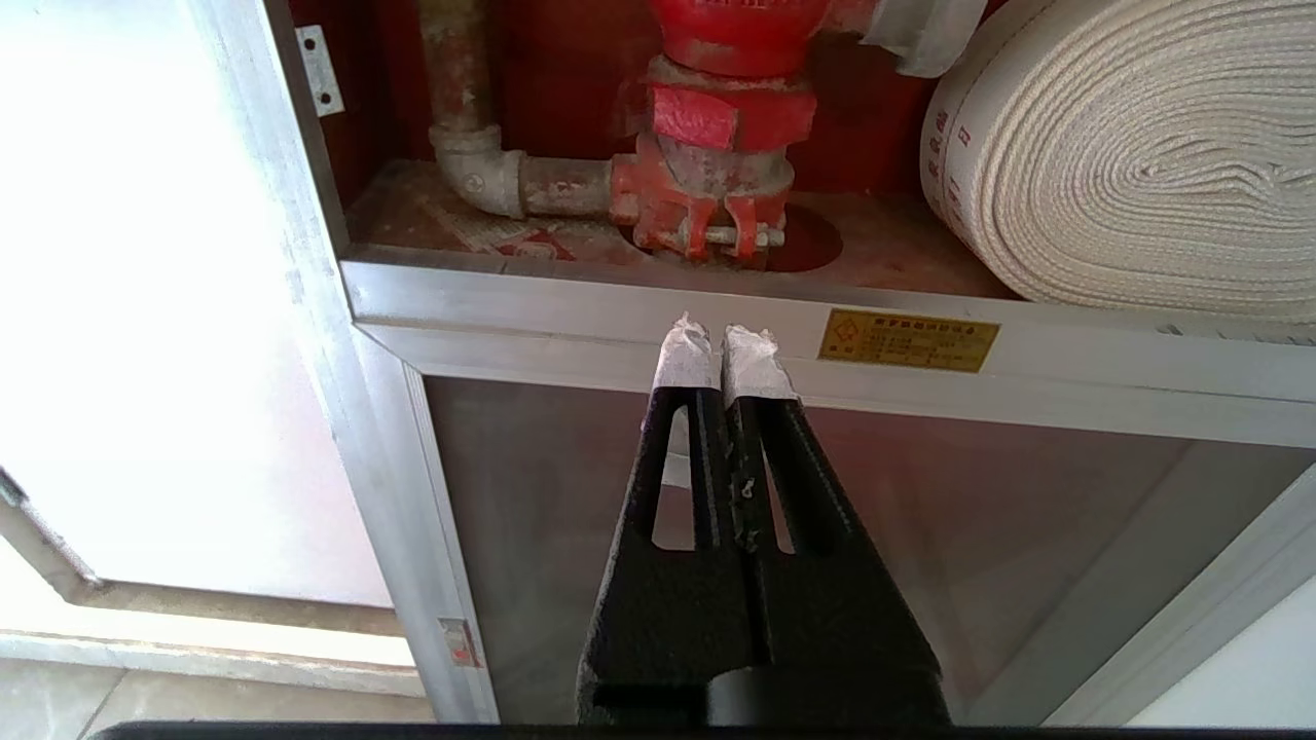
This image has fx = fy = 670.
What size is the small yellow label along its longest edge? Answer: 9.4 cm
